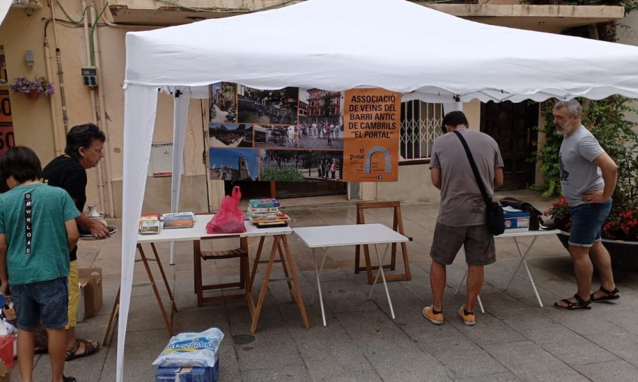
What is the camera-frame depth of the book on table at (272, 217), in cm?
397.0
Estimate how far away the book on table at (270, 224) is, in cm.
384.1
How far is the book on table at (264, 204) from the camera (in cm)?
417.2
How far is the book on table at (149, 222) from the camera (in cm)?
372.0
